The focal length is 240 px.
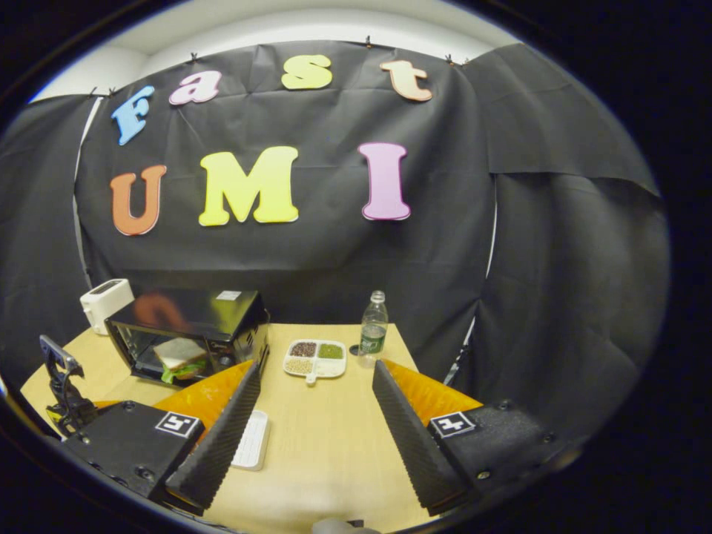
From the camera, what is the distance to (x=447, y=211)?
30.61 inches

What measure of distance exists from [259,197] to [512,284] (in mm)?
934

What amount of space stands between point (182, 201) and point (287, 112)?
513mm

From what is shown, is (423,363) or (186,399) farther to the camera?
(423,363)

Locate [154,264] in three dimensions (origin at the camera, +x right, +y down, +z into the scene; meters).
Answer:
(-0.765, -0.016, 0.668)

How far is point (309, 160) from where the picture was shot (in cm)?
68.4

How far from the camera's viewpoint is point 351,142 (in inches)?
26.87

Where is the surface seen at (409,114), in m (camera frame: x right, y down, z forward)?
(0.225, -0.615, 0.669)

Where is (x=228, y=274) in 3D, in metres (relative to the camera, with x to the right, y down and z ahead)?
(-0.437, 0.027, 0.738)

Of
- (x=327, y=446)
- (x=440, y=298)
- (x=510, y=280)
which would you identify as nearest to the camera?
(x=327, y=446)

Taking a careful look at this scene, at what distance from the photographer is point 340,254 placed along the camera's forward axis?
77.3 centimetres

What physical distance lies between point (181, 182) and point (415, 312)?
40.16 inches

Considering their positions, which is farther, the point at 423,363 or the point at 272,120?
the point at 423,363

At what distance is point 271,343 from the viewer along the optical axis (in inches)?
24.42

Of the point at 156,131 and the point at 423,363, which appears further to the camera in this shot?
the point at 423,363

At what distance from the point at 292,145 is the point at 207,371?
780mm

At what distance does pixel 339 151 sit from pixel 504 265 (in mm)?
733

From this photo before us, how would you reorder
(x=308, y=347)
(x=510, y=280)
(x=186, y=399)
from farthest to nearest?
1. (x=510, y=280)
2. (x=308, y=347)
3. (x=186, y=399)

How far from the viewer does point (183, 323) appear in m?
0.362

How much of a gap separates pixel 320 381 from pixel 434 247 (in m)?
0.610

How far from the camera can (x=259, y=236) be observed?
0.724m

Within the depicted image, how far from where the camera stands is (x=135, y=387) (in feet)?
1.032

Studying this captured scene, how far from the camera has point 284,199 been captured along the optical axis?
707 millimetres
